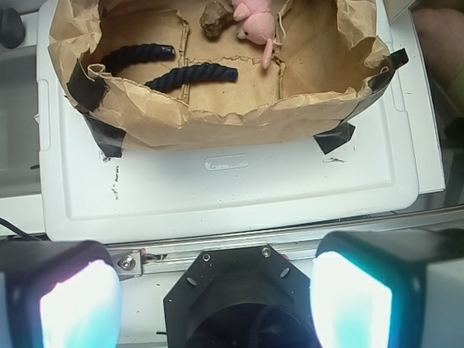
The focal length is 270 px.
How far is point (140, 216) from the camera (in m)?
0.29
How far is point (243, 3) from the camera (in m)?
0.28
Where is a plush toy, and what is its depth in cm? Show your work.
Pixel: (250, 1)
Edges: (238, 26), (273, 17)
Span in the image = √((273 - 238)² + (26 - 17)²) = 36 px
True span ≈ 3.8 cm
Distance = focal length × true span / span in the image = 270 × 3.8 / 36 = 28.5 cm
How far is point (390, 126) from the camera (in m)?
0.29
